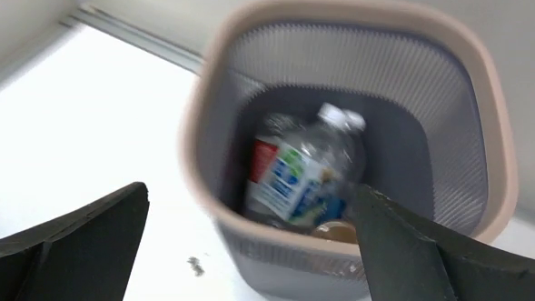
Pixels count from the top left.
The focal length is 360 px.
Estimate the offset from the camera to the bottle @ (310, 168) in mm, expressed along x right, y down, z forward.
(49, 24, 368)
